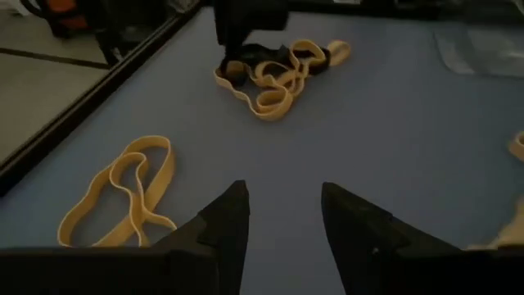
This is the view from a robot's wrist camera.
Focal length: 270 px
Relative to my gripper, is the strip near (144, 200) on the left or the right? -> Left
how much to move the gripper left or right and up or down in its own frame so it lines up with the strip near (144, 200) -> Left by 125 mm, then down by 76 mm
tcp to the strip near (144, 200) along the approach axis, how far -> 124 mm
